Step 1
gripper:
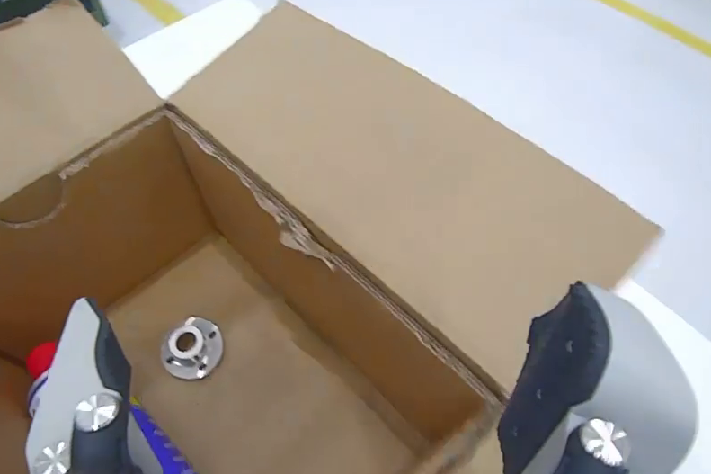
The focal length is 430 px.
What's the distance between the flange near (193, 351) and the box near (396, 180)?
8.9 in
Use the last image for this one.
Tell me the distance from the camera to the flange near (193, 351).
14.4 in
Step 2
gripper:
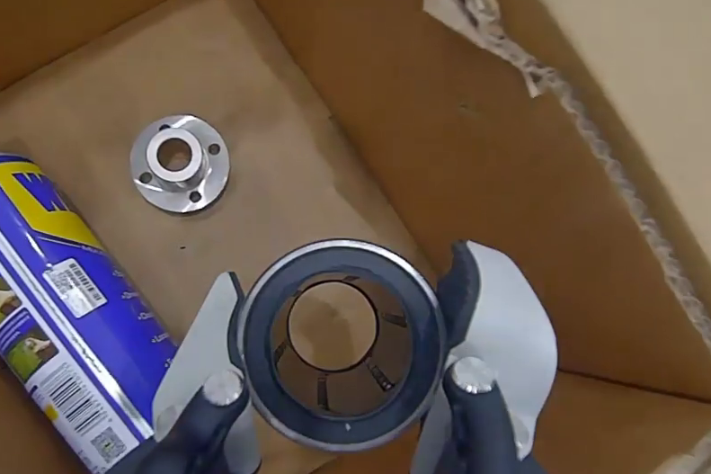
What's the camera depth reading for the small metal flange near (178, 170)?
9.9 in
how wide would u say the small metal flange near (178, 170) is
2.2 in
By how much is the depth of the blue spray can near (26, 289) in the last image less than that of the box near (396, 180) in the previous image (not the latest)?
2.8 in
